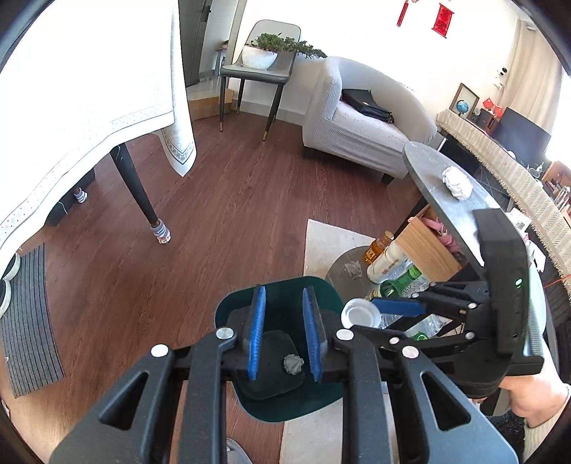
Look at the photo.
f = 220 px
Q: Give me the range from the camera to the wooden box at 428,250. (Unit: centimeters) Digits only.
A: 35.5
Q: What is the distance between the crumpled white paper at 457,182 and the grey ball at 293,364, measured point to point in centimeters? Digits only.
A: 53.3
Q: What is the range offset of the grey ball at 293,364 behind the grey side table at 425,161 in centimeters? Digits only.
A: 18.2
